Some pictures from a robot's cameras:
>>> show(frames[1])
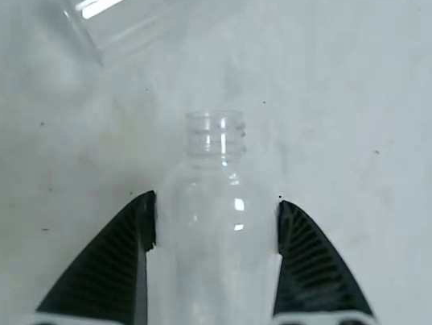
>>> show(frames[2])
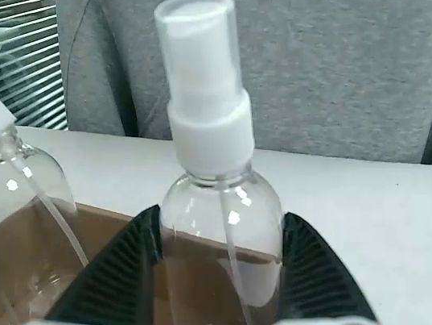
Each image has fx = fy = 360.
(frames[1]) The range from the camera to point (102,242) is 0.108 metres.
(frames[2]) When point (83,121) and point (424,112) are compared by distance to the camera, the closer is point (424,112).
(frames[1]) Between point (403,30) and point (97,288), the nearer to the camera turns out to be point (97,288).
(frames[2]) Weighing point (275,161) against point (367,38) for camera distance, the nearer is point (367,38).
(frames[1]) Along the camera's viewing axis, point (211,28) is 0.178 metres out.
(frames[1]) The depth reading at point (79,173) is 0.160 metres.
